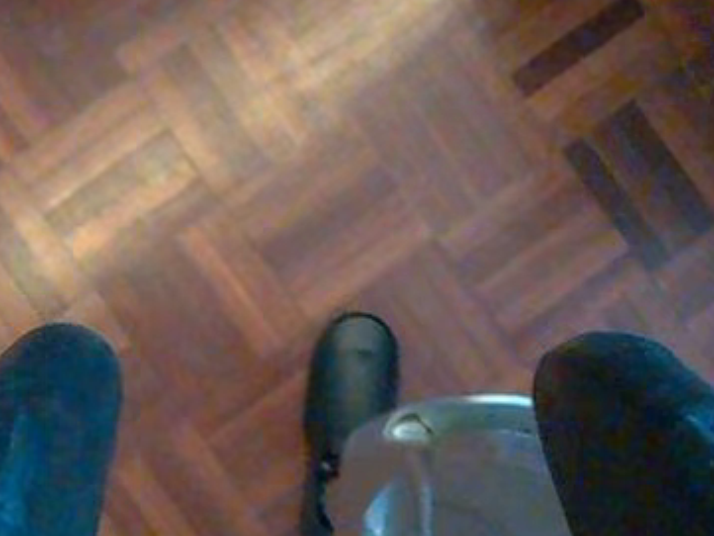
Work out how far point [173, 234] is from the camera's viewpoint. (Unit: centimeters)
It's roughly 64.3 centimeters from the lens.
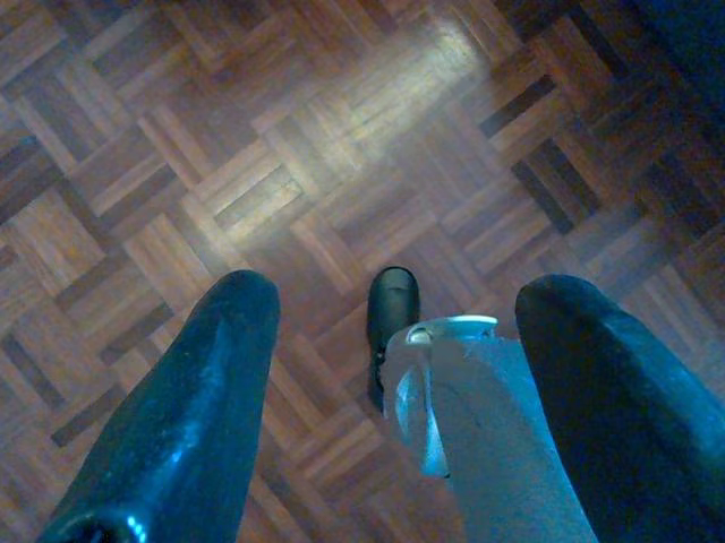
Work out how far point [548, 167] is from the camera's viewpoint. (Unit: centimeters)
It's roughly 64.6 centimeters from the lens.
